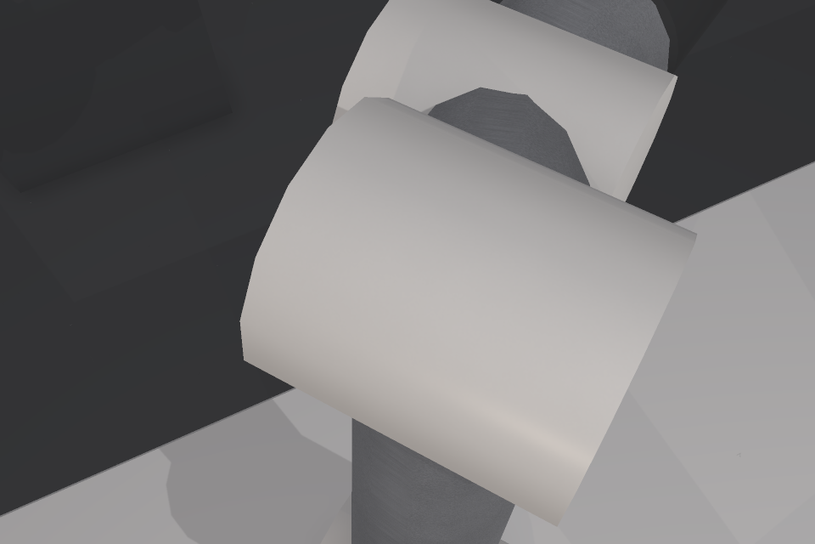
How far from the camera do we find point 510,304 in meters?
0.23

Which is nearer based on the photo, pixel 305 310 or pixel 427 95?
pixel 305 310

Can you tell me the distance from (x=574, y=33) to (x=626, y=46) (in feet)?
0.07

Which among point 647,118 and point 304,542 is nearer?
point 647,118

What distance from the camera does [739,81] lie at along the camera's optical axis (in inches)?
66.67

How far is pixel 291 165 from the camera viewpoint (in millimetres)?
1632

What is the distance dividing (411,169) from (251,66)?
154.3 cm

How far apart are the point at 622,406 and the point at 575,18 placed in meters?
0.44

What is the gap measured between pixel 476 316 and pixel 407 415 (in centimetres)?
3.5

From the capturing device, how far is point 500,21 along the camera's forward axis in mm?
333

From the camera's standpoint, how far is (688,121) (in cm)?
165.8

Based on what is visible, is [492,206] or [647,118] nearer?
[492,206]

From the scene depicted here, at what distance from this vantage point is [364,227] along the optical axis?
243 mm

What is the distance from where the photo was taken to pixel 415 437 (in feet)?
0.84

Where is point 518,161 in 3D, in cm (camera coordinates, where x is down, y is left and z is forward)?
(-3.1, -3.1, 26.8)

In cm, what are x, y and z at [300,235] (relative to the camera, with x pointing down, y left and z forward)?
(-1.0, 2.8, 24.7)

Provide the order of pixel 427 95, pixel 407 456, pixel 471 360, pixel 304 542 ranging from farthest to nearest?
pixel 304 542 > pixel 427 95 > pixel 407 456 > pixel 471 360

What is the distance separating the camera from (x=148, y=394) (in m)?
1.46

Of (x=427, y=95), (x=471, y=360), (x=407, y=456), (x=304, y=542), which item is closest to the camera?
(x=471, y=360)

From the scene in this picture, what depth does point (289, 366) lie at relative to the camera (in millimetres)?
264

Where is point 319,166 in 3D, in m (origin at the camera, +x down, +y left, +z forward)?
(-0.028, 0.023, 0.251)

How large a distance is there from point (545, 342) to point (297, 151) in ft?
4.75

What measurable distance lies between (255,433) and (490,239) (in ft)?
1.72
